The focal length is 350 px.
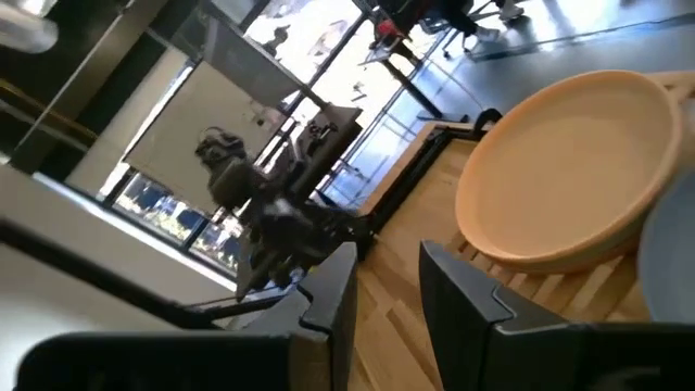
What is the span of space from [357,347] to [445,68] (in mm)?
3460

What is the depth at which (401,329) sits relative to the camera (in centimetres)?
62.3

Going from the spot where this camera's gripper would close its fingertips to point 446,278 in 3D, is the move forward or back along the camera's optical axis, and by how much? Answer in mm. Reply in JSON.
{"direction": "back", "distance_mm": 31}

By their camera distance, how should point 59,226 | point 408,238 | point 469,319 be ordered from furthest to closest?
point 59,226 → point 408,238 → point 469,319

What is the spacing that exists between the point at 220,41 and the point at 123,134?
2683 mm

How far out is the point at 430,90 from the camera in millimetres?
3562

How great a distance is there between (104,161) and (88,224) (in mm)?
595

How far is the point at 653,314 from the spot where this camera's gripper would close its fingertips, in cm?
17.2

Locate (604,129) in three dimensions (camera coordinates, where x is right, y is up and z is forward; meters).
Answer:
(0.208, 0.056, 0.290)

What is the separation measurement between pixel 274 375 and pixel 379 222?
0.860 metres

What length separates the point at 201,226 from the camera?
358.4 centimetres

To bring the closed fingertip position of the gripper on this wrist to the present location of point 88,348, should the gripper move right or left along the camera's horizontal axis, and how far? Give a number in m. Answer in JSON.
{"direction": "left", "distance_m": 0.037}

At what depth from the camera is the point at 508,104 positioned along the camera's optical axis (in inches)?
95.00

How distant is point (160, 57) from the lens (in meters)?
3.213

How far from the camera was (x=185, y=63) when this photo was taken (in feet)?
10.748

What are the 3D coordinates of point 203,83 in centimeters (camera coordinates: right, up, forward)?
(-135.2, 101.8, 313.6)

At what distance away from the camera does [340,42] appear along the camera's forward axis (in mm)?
3486

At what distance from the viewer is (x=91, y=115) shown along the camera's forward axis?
10.358 ft

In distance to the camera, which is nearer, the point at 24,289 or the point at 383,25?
the point at 383,25

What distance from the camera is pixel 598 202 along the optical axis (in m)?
0.259

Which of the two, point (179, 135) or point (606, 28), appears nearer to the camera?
point (606, 28)

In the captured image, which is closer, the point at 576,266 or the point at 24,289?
the point at 576,266

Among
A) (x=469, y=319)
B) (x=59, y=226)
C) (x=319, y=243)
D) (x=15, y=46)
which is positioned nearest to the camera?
(x=469, y=319)

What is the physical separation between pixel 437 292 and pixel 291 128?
3.470 m

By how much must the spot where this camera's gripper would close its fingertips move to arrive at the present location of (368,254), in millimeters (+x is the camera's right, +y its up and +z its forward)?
(24, -123, 751)

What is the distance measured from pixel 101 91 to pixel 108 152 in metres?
0.546

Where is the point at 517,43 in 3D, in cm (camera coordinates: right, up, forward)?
(129.9, 121.8, 278.9)
